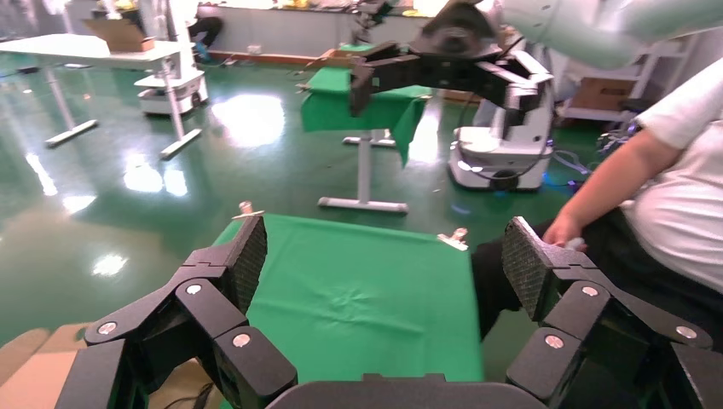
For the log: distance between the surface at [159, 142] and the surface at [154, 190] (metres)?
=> 0.79 metres
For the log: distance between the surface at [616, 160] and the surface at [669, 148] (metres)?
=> 0.08 metres
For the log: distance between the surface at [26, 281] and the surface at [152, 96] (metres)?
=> 2.36 metres
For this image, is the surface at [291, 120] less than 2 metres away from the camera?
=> No
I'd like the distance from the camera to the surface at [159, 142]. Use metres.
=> 3.12 metres
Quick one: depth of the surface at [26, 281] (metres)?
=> 1.81 metres
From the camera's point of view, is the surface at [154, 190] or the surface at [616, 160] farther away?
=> The surface at [154, 190]
